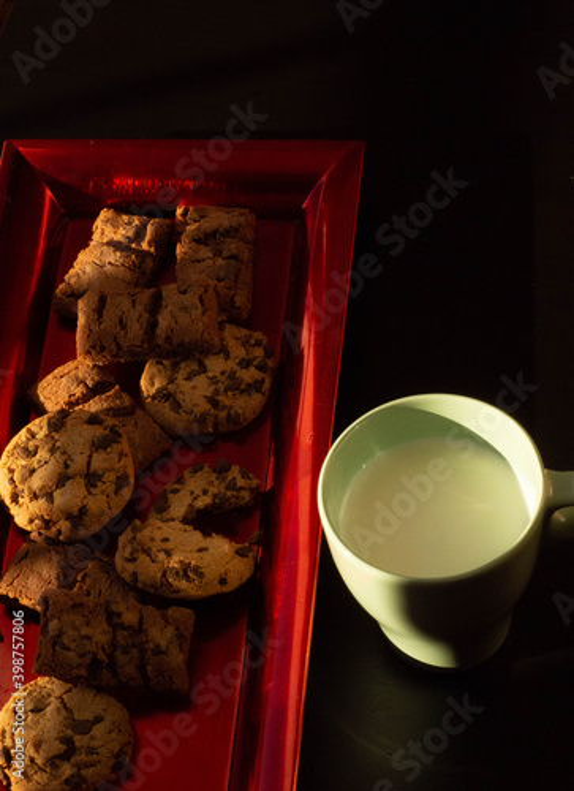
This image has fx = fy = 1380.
Operator: Could you tell me the width of the cup rim at [443, 576]? Roughly is fine. Answer in a sentence.
Robot: My estimate is 8cm.
Operator: Not the length, the width: how wide is the chocolate chip cookie at [113, 636]? Roughly is fine. Tell me briefly.
Robot: Somewhere near 5cm.
Operator: How big is the round cookie at [181, 560] along its longest side? Roughly is fine. Answer in a sentence.
Robot: It's about 6cm long.
